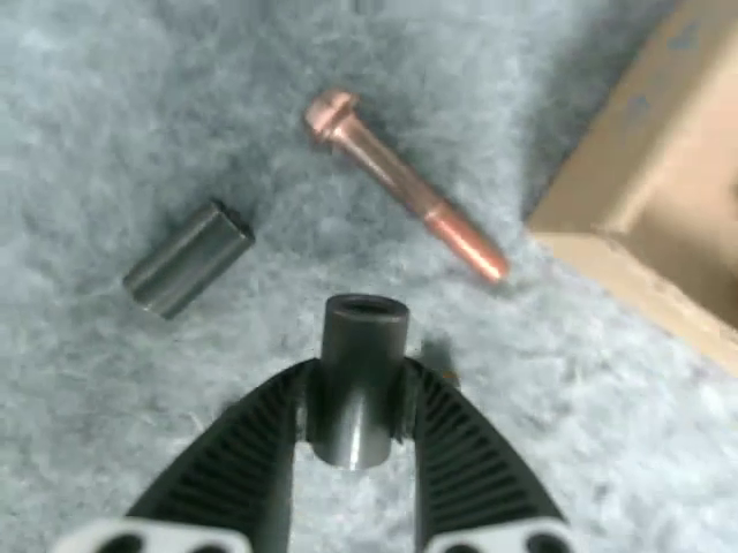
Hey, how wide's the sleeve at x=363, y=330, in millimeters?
21 millimeters
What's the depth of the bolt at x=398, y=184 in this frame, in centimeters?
14.9 centimeters
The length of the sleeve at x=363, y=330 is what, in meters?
0.038 meters
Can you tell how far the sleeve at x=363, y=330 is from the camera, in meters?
0.106 meters
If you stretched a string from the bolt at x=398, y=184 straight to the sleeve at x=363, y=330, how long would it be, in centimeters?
5.7 centimeters
